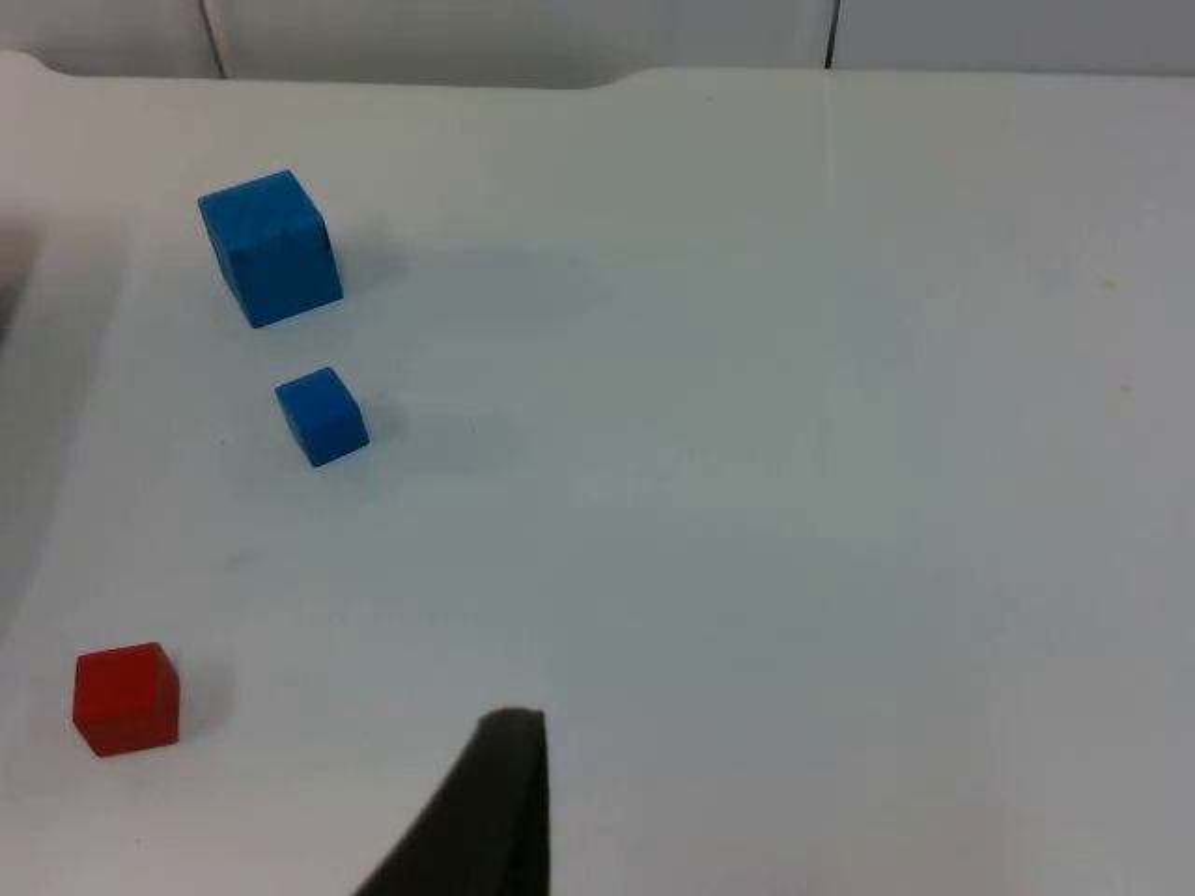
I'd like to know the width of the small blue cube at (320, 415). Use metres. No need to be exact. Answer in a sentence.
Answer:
The true width of the small blue cube at (320, 415) is 0.03 metres.
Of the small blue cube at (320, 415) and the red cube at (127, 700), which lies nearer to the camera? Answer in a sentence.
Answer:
Depth-wise, of the small blue cube at (320, 415) and the red cube at (127, 700), the nearer is the red cube.
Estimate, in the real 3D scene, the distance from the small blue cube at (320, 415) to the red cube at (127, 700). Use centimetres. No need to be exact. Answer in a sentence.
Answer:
The distance from the small blue cube at (320, 415) to the red cube at (127, 700) is 15 centimetres.
